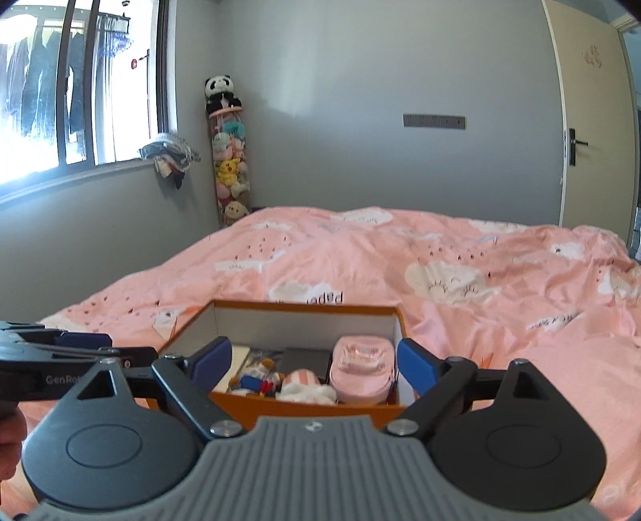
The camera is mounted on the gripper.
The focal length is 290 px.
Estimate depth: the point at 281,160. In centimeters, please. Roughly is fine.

206 centimeters

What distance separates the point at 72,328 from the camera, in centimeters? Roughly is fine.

39 centimeters

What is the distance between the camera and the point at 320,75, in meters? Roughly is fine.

1.77 meters

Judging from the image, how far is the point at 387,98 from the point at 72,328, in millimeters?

1977 millimeters

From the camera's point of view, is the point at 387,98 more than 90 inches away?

no

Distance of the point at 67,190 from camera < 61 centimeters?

no

